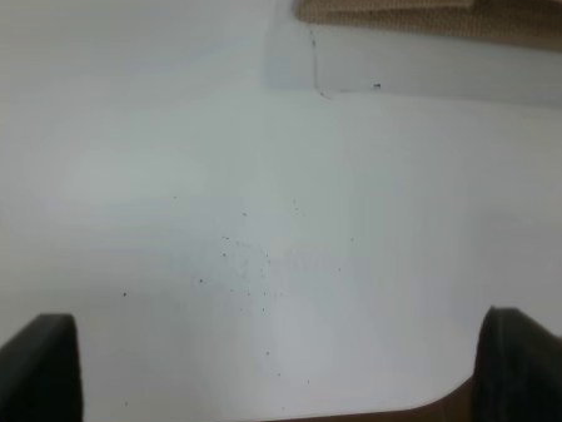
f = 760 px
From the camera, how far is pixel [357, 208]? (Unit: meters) Pixel [357, 208] sits 0.348 meters from the camera.
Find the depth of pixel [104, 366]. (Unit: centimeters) In camera coordinates, pixel [104, 366] has a depth of 32.6 centimeters.
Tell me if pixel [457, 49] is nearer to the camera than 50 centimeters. Yes
